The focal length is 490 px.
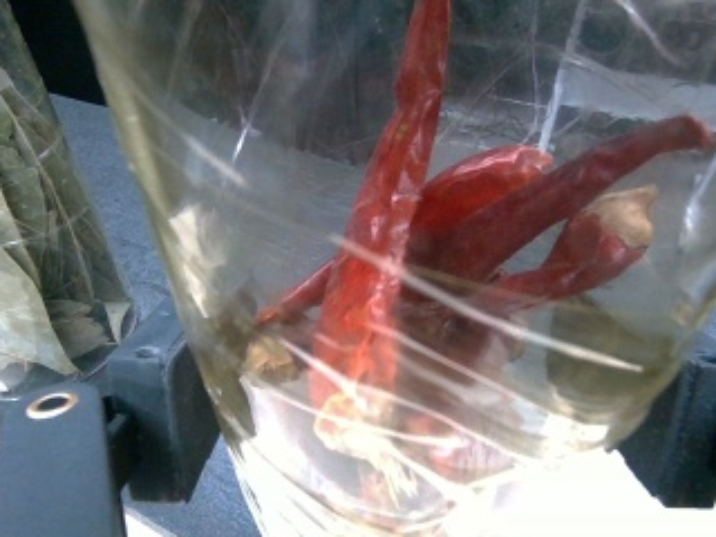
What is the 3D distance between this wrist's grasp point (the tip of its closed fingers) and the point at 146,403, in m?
0.060

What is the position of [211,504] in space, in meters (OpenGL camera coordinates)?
(-0.041, -0.067, -0.137)

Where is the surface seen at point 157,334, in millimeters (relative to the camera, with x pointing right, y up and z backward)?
(-32, -10, -77)

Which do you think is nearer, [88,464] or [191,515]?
[88,464]

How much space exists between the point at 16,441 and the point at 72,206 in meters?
0.114

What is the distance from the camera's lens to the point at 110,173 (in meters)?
0.277

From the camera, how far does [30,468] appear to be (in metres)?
0.052

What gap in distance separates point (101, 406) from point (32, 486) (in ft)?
0.048

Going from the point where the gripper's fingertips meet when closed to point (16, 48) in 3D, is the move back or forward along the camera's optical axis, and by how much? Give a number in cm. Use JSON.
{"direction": "forward", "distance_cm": 2.0}

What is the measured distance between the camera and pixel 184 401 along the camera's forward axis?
0.074 metres

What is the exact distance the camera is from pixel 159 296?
0.204m

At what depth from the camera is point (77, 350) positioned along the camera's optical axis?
0.555 feet

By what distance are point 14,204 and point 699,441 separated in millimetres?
167

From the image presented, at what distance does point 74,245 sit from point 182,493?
0.113 m

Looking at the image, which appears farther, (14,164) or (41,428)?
(14,164)

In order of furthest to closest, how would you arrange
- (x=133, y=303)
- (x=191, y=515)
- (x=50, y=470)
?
(x=133, y=303), (x=191, y=515), (x=50, y=470)

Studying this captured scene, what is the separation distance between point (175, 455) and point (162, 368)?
1.4cm

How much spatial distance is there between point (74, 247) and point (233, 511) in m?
0.096

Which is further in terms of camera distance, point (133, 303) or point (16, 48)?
point (133, 303)

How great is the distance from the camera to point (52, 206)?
0.475 ft

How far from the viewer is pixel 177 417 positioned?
0.235ft

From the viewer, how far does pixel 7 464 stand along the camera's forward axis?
0.053 meters

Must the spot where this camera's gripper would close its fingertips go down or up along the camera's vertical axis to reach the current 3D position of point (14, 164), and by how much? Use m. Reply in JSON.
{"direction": "up", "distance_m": 0.035}

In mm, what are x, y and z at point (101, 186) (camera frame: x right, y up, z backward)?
(-141, 45, -267)

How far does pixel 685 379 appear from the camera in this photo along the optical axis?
69mm

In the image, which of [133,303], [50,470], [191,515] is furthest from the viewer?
[133,303]

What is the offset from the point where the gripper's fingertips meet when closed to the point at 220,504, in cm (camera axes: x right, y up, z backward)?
(-4.9, -6.1, -2.6)
